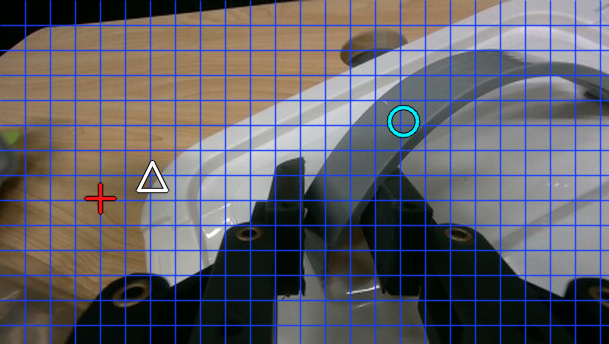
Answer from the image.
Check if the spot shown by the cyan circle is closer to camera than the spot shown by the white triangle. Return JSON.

{"value": true}

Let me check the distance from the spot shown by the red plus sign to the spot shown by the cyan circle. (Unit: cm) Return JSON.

{"value_cm": 21.6}

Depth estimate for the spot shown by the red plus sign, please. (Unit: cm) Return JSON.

{"value_cm": 21.4}

